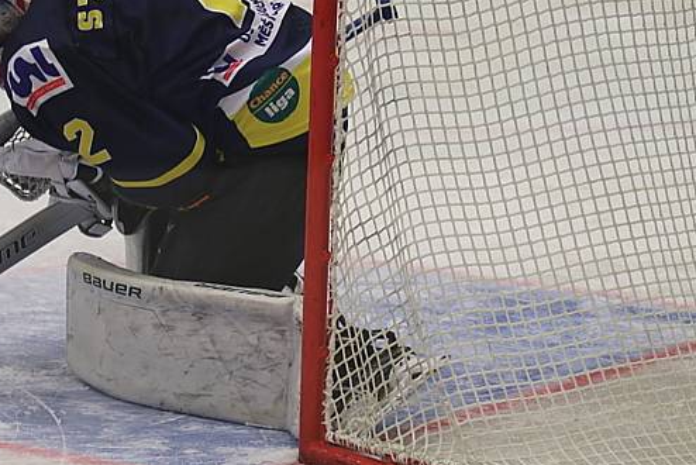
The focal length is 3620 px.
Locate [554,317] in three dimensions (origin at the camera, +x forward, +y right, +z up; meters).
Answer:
(5.69, 0.32, -0.13)

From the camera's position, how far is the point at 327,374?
5600mm

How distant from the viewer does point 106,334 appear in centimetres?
624

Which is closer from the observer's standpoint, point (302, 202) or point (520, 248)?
point (302, 202)

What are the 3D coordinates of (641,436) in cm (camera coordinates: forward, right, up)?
(584, 47, -33)

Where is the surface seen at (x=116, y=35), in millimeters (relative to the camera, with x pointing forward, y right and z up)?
(6058, -388, 329)

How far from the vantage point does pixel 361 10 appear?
18.0 ft

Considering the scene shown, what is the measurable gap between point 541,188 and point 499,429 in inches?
128

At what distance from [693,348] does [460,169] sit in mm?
3508

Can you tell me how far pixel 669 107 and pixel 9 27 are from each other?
1275mm

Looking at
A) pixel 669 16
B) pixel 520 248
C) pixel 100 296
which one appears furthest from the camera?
pixel 669 16

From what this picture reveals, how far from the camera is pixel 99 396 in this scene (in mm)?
6307

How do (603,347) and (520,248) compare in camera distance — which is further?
(520,248)

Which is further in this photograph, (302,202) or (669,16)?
(669,16)

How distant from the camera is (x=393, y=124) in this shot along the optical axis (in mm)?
10006

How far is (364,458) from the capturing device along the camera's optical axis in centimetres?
554

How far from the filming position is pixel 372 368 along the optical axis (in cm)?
574

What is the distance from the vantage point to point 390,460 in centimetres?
554

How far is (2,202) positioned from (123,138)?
342 cm

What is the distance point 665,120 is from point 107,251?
158cm

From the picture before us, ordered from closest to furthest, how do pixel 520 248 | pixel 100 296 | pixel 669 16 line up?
pixel 100 296 → pixel 520 248 → pixel 669 16

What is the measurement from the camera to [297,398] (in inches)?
228

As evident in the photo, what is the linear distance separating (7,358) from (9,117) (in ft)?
1.47
